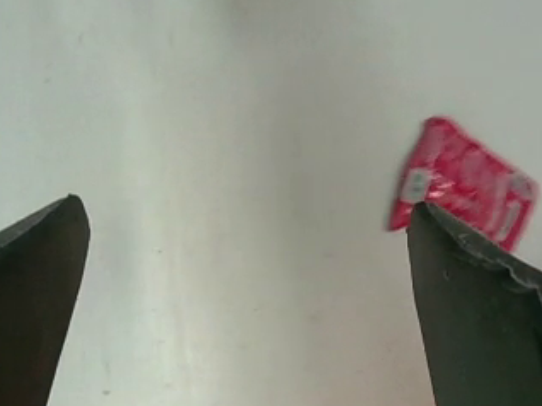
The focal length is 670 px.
Compute the norm of the vector from pixel column 476, row 388 to pixel column 341, row 243.
A) 33.6 cm
B) 64.2 cm
Answer: A)
Could you estimate how far pixel column 258, row 183 is from the camera?
A) 60.0 cm
B) 42.5 cm
Answer: B)
Tell me how far it is between pixel column 389, row 40 and pixel column 472, row 195.
A) 12.0 cm
B) 28.5 cm
C) 18.5 cm
Answer: A)
Tell me the distance from the viewpoint to pixel column 476, row 388.
A) 21.8 cm
B) 15.1 cm
C) 10.5 cm
D) 31.5 cm
Answer: C)
Please tell me the depth of pixel column 162, row 121 as seen from the camera.
A) 40.9 cm
B) 20.3 cm
C) 166.4 cm
D) 82.5 cm
Answer: A)
In this picture, how far from the camera is pixel column 259, row 323?
A) 66.5 cm
B) 42.4 cm
C) 104.2 cm
D) 27.1 cm
Answer: B)
Pixel column 472, row 195 is how far from the camera?
A) 28.5 cm
B) 44.9 cm
Answer: B)
